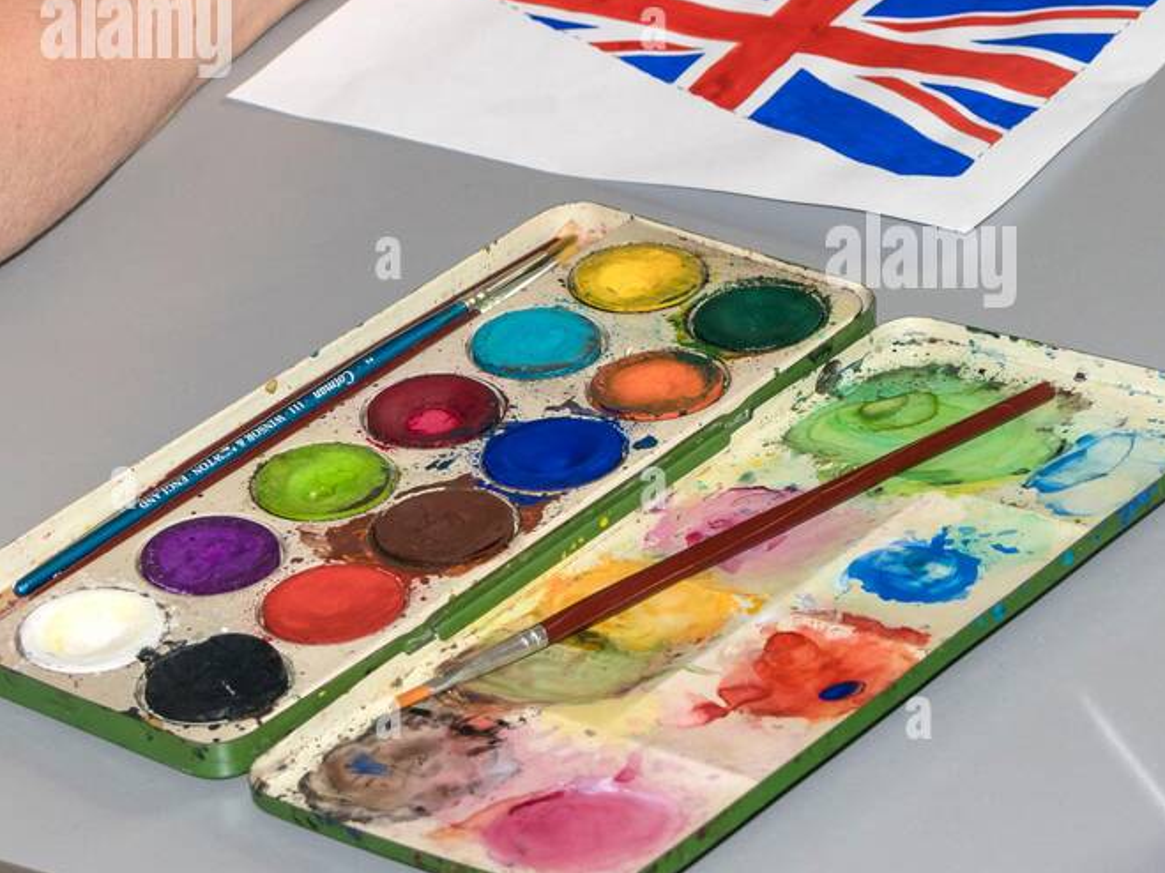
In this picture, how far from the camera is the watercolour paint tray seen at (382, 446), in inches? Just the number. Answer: 36.5
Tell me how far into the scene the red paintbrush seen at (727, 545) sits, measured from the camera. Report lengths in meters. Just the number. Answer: 0.892
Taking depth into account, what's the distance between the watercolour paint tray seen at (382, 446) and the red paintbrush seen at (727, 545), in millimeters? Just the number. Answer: 85
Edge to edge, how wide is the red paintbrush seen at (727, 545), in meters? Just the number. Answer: 0.005
